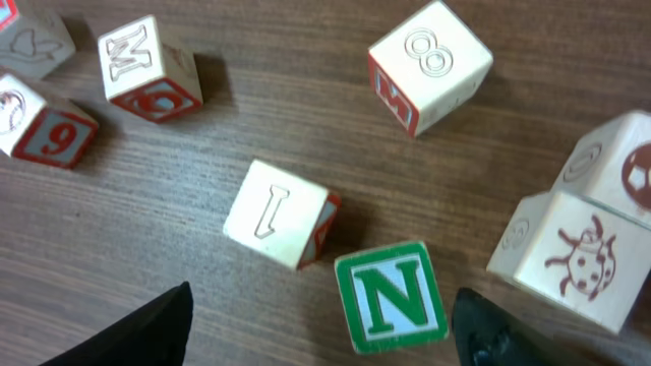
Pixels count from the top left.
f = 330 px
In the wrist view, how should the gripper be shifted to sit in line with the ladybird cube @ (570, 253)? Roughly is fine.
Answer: 8cm to the right, 1cm up
